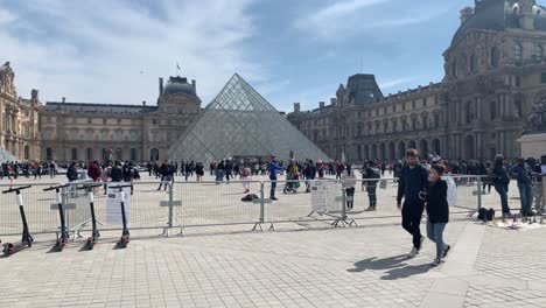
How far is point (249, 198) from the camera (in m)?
9.97
